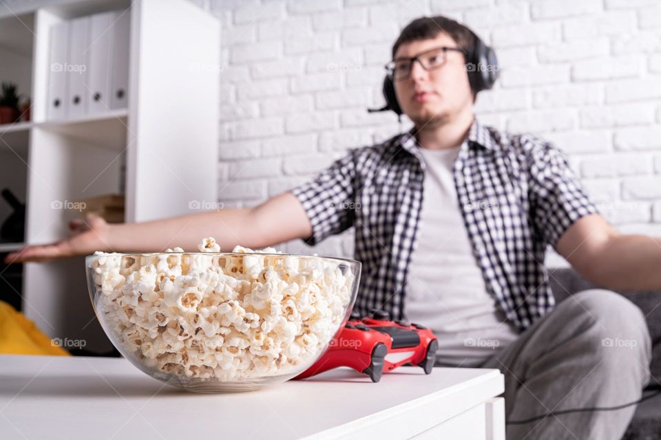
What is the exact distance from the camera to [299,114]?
230 centimetres

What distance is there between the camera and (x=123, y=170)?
2.51 m

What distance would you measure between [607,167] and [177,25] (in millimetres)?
1527

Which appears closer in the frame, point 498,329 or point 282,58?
point 498,329

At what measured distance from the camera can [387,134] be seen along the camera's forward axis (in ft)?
7.12

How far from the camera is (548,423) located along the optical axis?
1.00 meters

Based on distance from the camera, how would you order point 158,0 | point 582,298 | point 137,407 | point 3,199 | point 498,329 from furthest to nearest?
point 3,199, point 158,0, point 498,329, point 582,298, point 137,407

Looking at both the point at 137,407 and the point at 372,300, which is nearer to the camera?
the point at 137,407

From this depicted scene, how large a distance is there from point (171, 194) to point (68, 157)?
1.54 feet

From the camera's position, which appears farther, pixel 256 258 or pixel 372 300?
pixel 372 300

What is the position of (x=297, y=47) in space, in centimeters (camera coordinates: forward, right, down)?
(233, -12, -64)

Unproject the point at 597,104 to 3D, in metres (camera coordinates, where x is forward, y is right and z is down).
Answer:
(1.96, 0.84, -0.36)

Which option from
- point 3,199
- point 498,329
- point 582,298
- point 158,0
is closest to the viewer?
point 582,298

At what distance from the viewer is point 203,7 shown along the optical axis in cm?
249

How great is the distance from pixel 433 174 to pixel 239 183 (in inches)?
36.4

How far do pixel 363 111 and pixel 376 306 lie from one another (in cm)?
86

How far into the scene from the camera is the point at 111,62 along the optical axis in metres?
2.17

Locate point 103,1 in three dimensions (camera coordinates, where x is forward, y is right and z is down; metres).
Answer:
(2.22, -0.80, -0.78)

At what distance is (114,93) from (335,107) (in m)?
0.76

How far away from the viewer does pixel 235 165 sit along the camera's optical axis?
7.79ft

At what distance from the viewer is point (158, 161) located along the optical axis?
2.13m

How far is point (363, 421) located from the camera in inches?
16.2

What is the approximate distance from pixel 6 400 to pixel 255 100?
6.53ft
